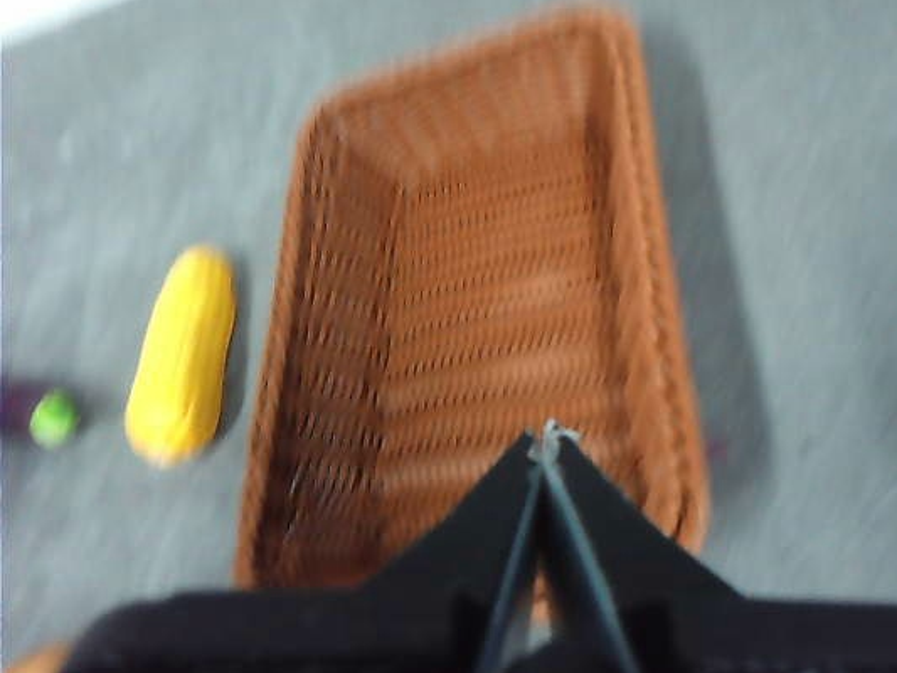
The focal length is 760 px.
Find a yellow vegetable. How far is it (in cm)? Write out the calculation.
Location: (174, 404)
Endpoints: (143, 346), (225, 366)
Span in pixels = √((225 - 143)² + (366 - 346)²) = 84 px
Physical span ≈ 4.6 cm
Depth = focal length · physical span / span in pixels = 760 · 4.6 / 84 = 41.6 cm
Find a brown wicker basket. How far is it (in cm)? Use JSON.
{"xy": [477, 286], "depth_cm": 39.6}
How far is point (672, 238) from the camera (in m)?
0.38
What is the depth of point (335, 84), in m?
0.53
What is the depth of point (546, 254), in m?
0.39
